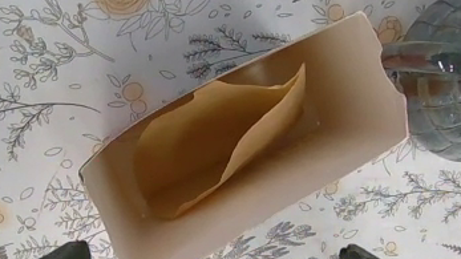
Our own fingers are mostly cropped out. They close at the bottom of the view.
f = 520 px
**How far in front of the tool tip does the brown paper coffee filter at (203,140) sit along the approach axis, ignoring sideways offset, in centimeters? Round it.**
13 centimeters

